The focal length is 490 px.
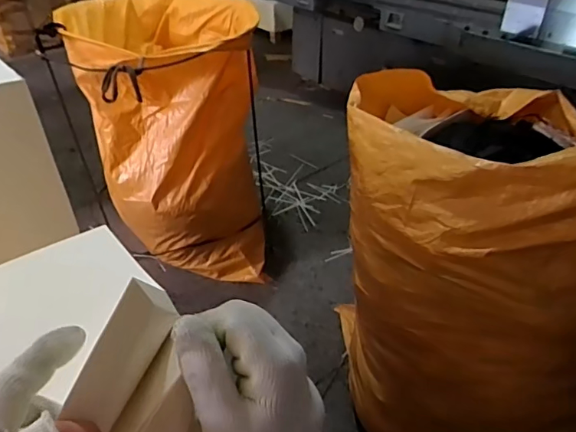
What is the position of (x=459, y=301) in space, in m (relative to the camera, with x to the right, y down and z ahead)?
(0.399, 0.202, 1.145)

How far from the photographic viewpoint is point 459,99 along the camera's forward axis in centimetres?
153.5

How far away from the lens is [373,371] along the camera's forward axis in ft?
4.596

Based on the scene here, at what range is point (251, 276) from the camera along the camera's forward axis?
2.102 metres

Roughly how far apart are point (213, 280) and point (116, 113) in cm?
80.0

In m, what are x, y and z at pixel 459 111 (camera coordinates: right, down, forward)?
(0.513, -0.309, 1.519)

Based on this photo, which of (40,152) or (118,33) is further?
(118,33)

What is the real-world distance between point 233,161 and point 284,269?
56.5 centimetres

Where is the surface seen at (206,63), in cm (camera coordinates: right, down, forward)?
(-28.7, -52.6, 172.6)

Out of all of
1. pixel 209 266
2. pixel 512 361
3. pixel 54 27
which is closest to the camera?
pixel 512 361

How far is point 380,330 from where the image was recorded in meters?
1.319

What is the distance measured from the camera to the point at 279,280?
7.189 ft

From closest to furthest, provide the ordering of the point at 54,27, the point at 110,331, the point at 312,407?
1. the point at 110,331
2. the point at 312,407
3. the point at 54,27

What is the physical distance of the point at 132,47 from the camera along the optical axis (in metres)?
2.166

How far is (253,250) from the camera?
207.9 centimetres

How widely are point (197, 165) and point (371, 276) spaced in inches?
33.82

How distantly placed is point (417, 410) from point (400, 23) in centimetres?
191.7

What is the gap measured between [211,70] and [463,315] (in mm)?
1157

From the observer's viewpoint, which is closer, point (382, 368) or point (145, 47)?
point (382, 368)

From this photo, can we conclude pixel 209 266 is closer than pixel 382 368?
No

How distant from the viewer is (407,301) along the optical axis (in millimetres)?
1210

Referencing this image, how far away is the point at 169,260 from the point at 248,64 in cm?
85.6

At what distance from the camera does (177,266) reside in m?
2.079
